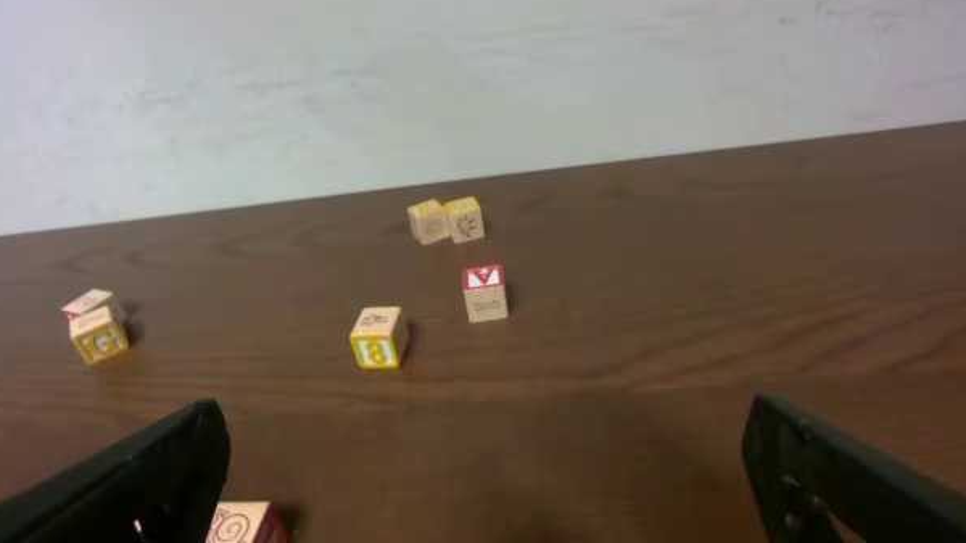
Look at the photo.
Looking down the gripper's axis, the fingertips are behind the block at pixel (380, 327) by 0.226 metres.
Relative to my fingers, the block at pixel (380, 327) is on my left.
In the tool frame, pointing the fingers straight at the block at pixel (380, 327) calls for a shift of 0.065 metres left and 0.122 metres down.
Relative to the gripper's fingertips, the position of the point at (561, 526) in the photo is lower.
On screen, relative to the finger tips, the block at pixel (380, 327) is higher.
